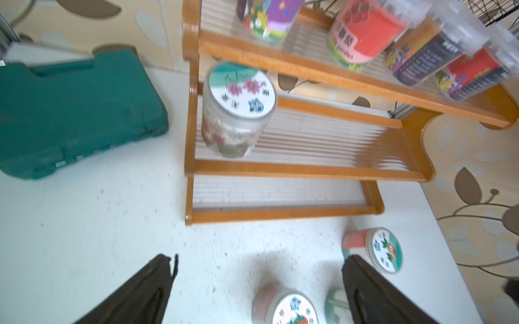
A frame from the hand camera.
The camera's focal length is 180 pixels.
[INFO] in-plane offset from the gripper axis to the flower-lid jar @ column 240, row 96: left by 1 inch, up by 2 inches
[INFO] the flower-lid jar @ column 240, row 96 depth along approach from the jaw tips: 6 inches
